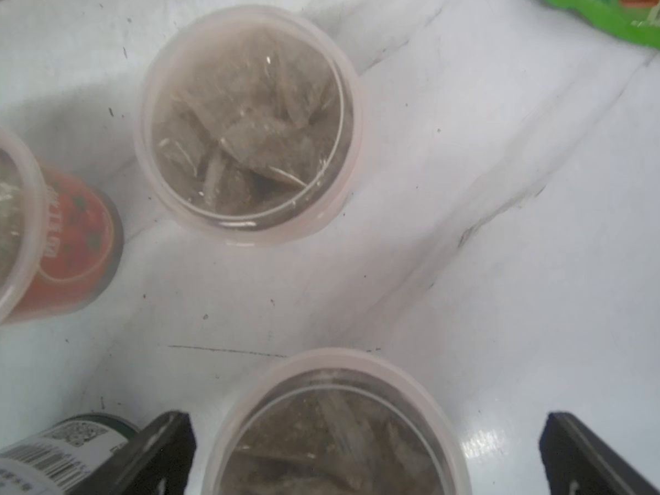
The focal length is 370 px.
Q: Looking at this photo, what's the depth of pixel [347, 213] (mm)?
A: Estimated at 175 millimetres.
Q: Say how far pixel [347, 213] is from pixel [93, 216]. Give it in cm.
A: Just about 10.9 centimetres.
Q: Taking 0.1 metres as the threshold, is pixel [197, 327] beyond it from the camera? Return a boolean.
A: true
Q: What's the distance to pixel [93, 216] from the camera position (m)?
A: Maybe 0.169 metres.
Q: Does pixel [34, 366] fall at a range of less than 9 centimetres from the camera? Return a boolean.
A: false
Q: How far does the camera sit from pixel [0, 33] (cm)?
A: It's 21.2 centimetres away.
